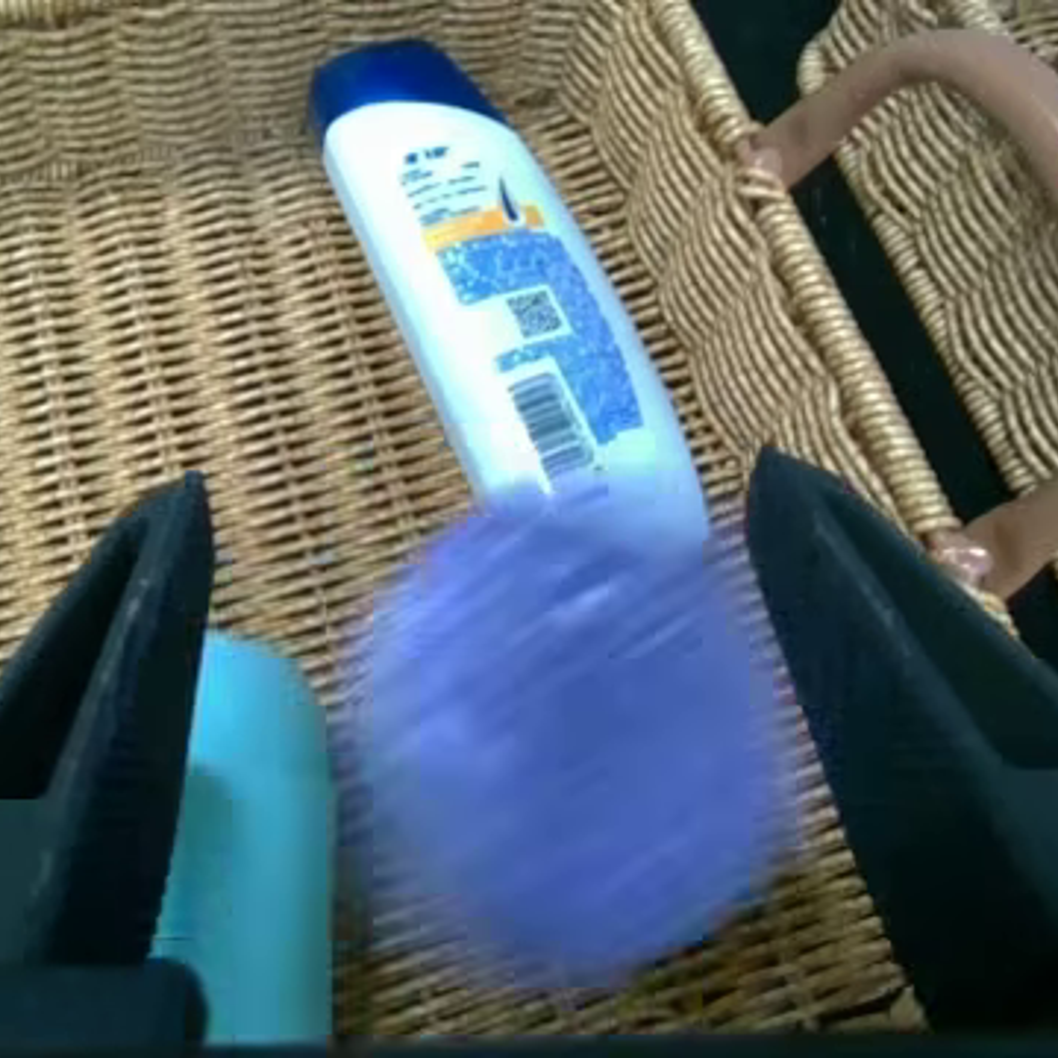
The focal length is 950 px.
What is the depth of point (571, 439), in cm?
23.0
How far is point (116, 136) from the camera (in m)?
0.278
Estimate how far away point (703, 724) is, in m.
0.170
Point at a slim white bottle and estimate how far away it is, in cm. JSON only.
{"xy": [553, 407], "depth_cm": 23.3}
